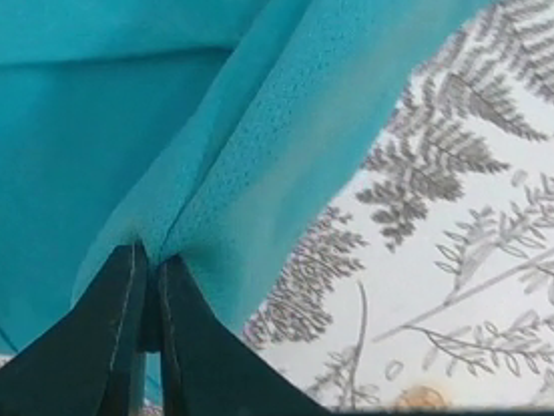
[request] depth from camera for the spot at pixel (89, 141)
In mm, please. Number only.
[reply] 203
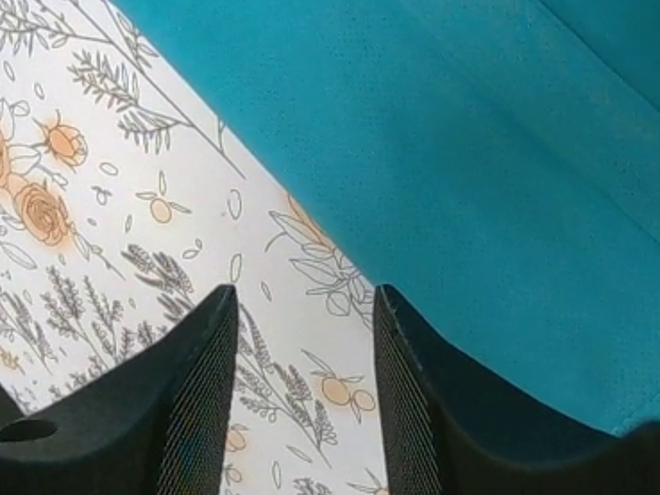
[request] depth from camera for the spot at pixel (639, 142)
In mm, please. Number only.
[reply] 165
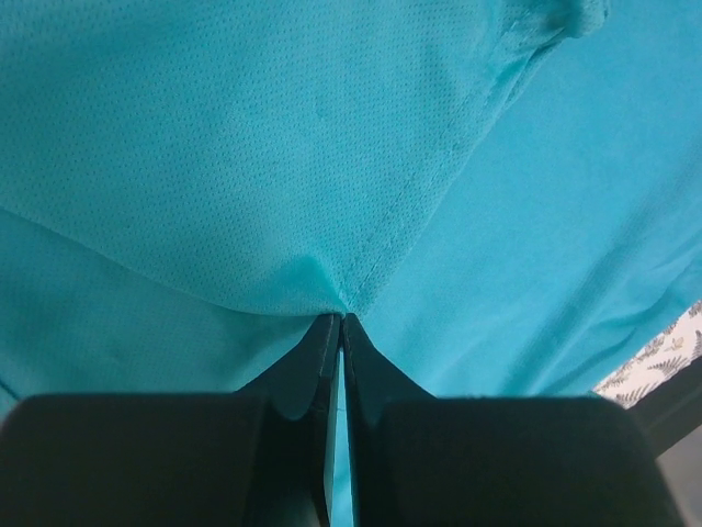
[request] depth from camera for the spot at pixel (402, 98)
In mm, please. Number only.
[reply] 130
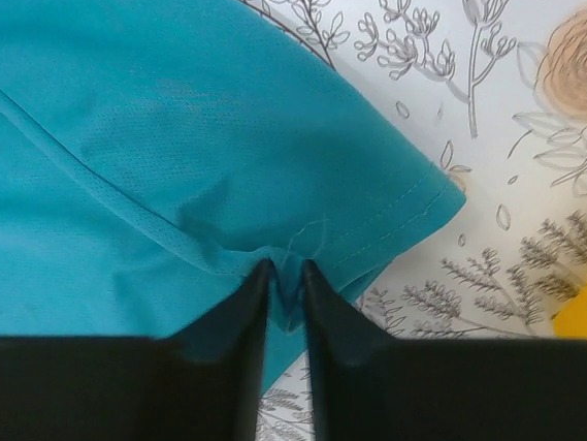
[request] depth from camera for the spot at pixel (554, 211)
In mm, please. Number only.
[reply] 155
